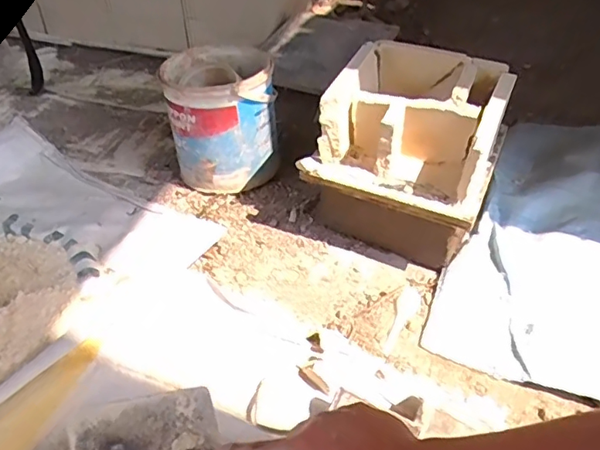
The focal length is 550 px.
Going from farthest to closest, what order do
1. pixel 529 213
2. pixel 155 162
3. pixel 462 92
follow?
pixel 155 162 > pixel 529 213 > pixel 462 92

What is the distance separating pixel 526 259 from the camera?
30.46 inches

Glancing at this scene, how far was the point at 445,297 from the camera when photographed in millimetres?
724

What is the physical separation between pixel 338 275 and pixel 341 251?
0.144 ft

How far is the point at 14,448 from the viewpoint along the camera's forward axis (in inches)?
23.31

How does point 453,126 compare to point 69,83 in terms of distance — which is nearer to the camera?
point 453,126

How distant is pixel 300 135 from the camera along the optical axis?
107.1cm

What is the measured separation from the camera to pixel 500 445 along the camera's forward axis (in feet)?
1.26

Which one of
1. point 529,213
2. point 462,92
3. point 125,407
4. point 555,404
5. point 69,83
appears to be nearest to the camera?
point 125,407

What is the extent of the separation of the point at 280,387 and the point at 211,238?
26.8 centimetres

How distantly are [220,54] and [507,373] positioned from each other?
0.66 m

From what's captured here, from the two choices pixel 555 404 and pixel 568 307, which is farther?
pixel 568 307

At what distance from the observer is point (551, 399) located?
0.64 metres

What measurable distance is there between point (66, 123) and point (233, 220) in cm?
47.5

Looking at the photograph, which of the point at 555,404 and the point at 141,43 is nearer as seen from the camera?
the point at 555,404

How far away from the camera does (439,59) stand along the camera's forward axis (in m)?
0.78

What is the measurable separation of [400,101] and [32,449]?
59.7 cm

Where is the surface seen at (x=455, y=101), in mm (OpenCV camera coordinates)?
(199, -157, 703)

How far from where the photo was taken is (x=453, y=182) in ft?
2.47

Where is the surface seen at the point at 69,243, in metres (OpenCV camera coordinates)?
(-0.334, 0.027, 0.799)

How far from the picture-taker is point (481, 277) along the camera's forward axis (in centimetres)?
74.4

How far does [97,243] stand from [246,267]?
224 millimetres

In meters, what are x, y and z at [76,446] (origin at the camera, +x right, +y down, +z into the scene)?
(-0.206, 0.204, 0.509)
